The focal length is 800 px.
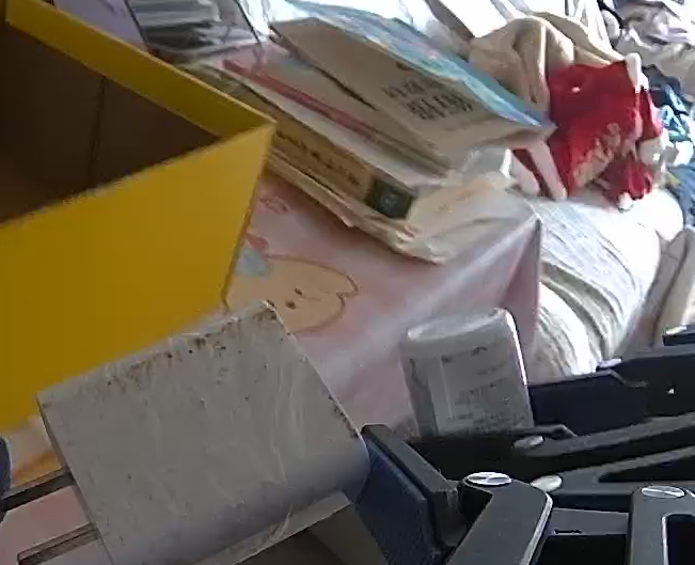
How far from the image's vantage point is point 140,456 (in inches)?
4.95

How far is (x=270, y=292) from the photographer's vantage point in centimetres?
48.7

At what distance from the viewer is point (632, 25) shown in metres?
2.990

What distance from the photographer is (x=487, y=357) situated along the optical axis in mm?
217

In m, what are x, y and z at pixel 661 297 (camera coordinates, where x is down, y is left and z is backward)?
(0.040, -0.743, -1.781)

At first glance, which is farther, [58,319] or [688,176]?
[688,176]

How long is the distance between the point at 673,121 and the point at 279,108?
218.9 cm

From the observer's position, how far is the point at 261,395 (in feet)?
0.446

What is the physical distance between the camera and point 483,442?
0.196 meters

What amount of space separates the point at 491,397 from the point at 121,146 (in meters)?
0.310

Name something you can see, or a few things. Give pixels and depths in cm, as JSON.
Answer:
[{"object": "white charger", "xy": [199, 454], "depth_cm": 12.8}]

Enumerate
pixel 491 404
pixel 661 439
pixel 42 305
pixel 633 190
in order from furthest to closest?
pixel 633 190 → pixel 42 305 → pixel 491 404 → pixel 661 439

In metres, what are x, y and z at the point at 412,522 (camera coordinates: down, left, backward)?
(0.035, -0.010, -0.114)

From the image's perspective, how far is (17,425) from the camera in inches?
13.08

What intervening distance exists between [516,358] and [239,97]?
0.462 metres

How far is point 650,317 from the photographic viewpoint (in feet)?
5.849

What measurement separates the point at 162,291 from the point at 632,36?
2.807 metres

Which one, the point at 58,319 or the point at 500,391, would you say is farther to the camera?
the point at 58,319
